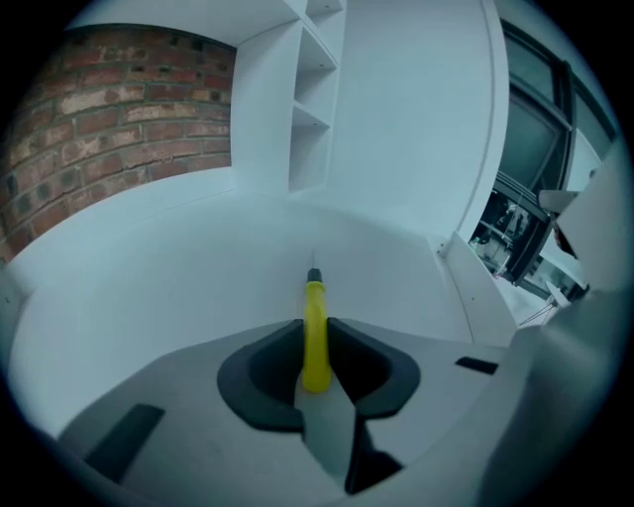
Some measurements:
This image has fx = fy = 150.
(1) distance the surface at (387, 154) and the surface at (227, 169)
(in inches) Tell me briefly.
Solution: About 23.8 inches.
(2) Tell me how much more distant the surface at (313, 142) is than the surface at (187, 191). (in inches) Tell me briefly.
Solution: Roughly 7.6 inches.
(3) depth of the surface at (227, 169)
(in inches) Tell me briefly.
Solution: The surface at (227, 169) sits about 15.9 inches away.
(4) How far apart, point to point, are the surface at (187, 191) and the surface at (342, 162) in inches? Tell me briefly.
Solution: Estimated: 21.8 inches.
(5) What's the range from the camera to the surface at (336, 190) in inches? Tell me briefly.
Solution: 23.3 inches.
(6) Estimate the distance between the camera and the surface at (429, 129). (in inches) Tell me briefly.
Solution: That's 17.9 inches.
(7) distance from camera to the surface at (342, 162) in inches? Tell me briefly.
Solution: The camera is 21.9 inches from the surface at (342, 162).
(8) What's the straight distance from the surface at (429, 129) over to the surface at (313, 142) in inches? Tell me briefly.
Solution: It comes to 21.1 inches.
